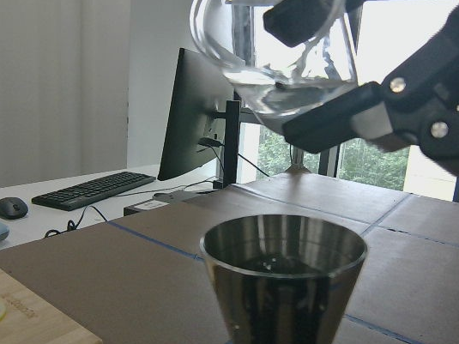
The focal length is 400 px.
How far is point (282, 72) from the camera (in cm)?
13.6
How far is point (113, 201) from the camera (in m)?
1.208
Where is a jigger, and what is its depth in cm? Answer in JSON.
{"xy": [282, 293], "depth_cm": 9.8}
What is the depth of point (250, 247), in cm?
14.1
